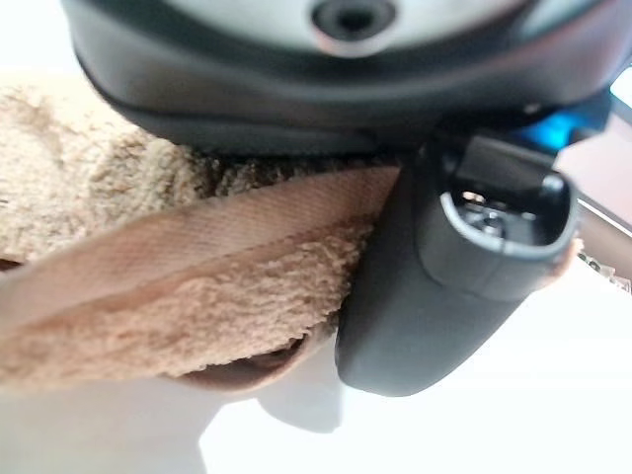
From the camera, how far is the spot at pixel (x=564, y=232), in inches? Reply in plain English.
The spot at pixel (x=564, y=232) is at a depth of 2.0 inches.
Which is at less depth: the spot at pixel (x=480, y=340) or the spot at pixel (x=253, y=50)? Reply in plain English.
In the comparison between the spot at pixel (x=480, y=340) and the spot at pixel (x=253, y=50), the closer to the camera is the spot at pixel (x=253, y=50).
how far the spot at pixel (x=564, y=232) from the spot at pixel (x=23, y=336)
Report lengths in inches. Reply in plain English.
The spot at pixel (x=564, y=232) and the spot at pixel (x=23, y=336) are 4.3 inches apart.
